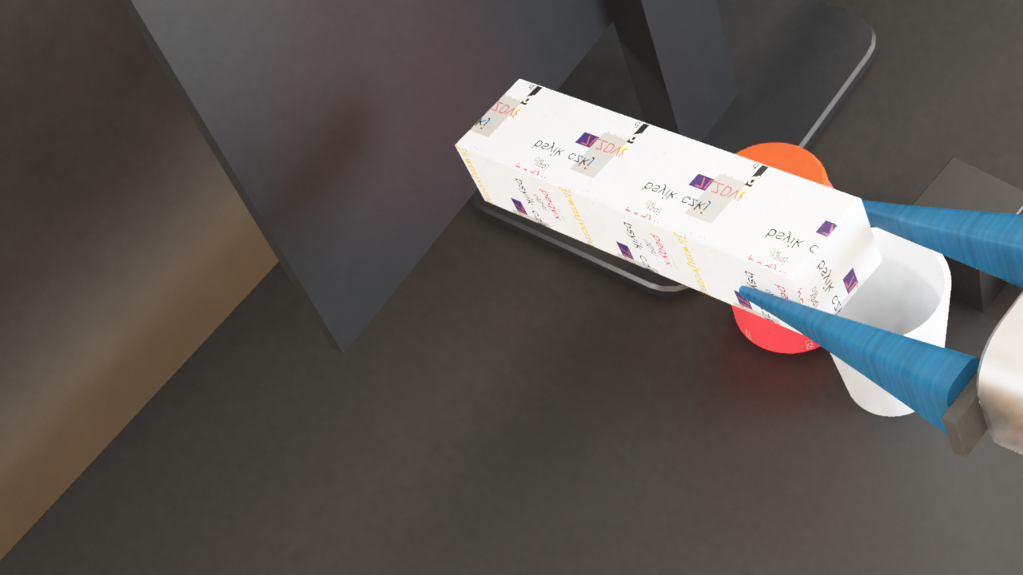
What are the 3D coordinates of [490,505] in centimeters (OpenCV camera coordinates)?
(-1.1, 11.6, 101.5)

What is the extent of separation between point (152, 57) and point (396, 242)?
0.738 feet

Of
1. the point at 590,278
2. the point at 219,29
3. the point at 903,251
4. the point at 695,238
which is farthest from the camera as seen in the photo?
the point at 590,278

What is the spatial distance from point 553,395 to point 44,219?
30.2 centimetres

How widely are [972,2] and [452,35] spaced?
1.208 feet

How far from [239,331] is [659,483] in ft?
0.92

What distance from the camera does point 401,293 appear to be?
1.11 metres

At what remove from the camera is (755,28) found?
114.4 cm

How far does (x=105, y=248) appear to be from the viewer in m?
1.12

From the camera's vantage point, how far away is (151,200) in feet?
3.70

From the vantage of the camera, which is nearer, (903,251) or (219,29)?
(219,29)

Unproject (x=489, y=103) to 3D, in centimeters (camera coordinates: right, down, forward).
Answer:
(-1.1, -9.3, 96.5)

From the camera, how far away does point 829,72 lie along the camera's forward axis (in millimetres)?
1110

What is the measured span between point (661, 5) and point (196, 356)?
0.34 m

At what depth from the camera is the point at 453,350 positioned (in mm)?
1078

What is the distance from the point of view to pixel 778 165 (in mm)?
956

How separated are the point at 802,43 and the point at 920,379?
0.51 meters

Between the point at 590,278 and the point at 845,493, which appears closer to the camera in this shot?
the point at 845,493

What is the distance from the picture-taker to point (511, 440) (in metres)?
1.03

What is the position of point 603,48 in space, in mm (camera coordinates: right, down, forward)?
(56, -146, 1165)

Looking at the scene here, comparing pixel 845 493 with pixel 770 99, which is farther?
pixel 770 99

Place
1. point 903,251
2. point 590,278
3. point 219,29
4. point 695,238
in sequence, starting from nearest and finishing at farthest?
point 695,238 → point 219,29 → point 903,251 → point 590,278

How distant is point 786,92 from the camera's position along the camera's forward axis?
43.70 inches
